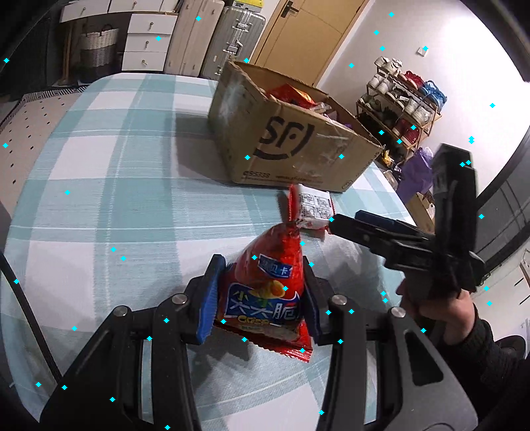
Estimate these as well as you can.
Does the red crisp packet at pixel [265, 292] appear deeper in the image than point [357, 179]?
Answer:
nope
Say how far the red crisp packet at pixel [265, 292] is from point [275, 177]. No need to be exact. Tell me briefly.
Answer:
My estimate is 0.16 m.
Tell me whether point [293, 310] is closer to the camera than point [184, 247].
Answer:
yep
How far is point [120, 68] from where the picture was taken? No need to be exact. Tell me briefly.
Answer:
The depth is 1.04 m.
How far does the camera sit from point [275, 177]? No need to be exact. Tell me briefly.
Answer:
About 0.23 m.
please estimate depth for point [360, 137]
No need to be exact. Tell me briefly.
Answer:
It's 0.21 m away.
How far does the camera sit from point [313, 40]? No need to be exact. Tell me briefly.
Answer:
It's about 1.71 m away.
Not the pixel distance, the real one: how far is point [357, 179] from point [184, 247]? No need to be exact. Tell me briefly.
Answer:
The distance is about 0.35 m.
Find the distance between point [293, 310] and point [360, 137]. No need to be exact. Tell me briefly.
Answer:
~0.21 m
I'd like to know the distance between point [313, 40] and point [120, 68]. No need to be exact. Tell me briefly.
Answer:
I'd say 2.02 m.
